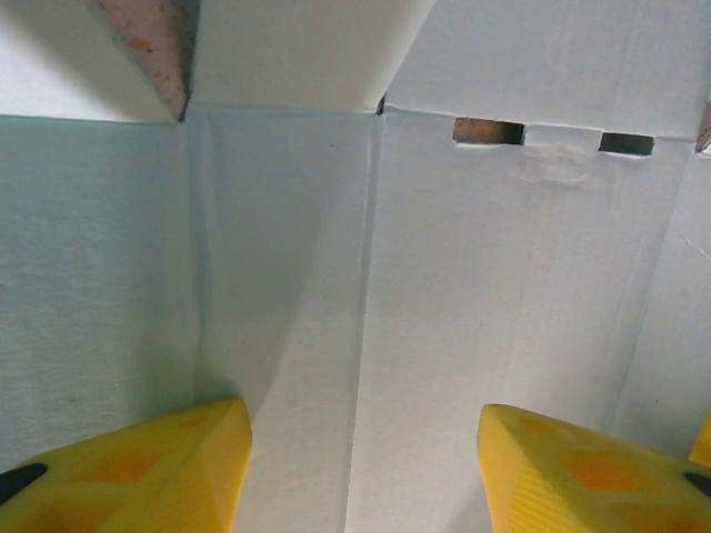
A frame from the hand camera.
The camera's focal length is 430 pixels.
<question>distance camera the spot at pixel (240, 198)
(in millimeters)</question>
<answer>77 millimeters</answer>
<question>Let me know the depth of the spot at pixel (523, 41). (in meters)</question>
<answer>0.093 meters</answer>
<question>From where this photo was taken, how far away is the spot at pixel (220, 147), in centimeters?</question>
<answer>7.3 centimeters</answer>
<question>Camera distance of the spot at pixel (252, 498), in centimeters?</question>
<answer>10.0 centimeters</answer>
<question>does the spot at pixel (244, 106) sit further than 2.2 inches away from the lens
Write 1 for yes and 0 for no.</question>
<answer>1</answer>
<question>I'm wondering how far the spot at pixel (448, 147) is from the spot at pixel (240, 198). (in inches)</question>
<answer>1.8 inches</answer>
